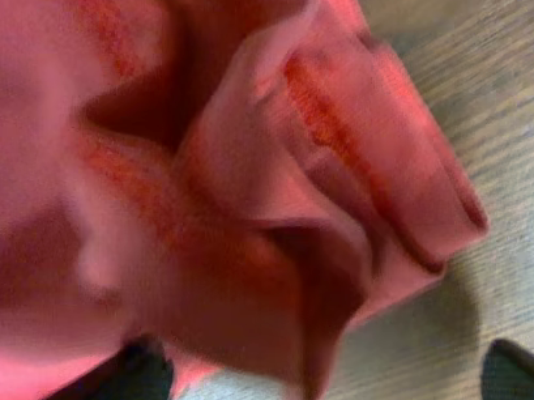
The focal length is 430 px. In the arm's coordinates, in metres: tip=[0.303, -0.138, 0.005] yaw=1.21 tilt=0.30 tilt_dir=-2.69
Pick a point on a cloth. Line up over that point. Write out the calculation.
Cloth: at (186, 230)
Going straight down, the gripper lands at: (332, 339)
Error right in the picture: about -0.030 m
Error up in the picture: about 0.029 m
Picture right, in the arm's axes = (cos(yaw), sin(yaw)) = (cos(1.21), sin(1.21)) = (0.353, 0.936)
Picture up, in the arm's axes = (-sin(yaw), cos(yaw)) = (-0.936, 0.353)
Move = error right * picture right + error up * picture up = -0.030 * (0.353, 0.936) + 0.029 * (-0.936, 0.353) = (-0.038, -0.018) m
Target = tip + move = (0.303, -0.138) + (-0.038, -0.018) = (0.265, -0.156) m
Distance to move = sqrt((-0.038)^2 + (-0.018)^2) = 0.042 m
Lined up before moving (within 0.02 m)? 0.042 >= 0.02, so no
